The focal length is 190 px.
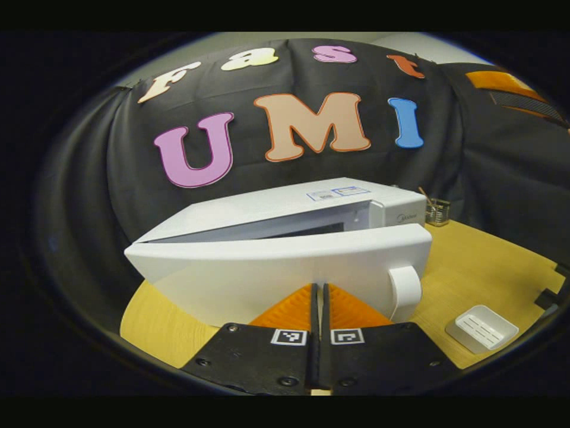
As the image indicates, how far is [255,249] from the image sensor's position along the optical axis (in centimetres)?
13.9

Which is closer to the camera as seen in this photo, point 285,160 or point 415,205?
point 415,205

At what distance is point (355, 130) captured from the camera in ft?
1.773

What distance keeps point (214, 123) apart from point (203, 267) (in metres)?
0.524

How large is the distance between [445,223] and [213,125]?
83.0 centimetres

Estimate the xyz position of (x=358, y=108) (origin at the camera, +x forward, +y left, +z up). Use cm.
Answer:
(51.7, -23.2, 41.4)

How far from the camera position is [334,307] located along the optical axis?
98mm

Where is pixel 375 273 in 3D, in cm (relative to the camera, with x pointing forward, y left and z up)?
(13.1, -7.0, -5.4)

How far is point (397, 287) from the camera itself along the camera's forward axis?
0.119 meters

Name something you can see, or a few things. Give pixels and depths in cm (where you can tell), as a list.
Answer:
- white microwave (271, 208)
- small white tray (482, 329)
- round wooden table (485, 267)
- white handle (406, 286): 11.7 cm

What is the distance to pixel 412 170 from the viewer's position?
1.902ft

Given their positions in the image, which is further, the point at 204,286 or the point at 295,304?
the point at 204,286

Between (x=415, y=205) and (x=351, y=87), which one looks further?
(x=351, y=87)

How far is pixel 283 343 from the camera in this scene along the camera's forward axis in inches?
2.43

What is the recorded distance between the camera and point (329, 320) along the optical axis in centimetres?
8.0

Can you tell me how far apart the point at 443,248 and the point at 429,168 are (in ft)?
1.319

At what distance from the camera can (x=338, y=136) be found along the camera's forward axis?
544mm

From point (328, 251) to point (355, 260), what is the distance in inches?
0.90
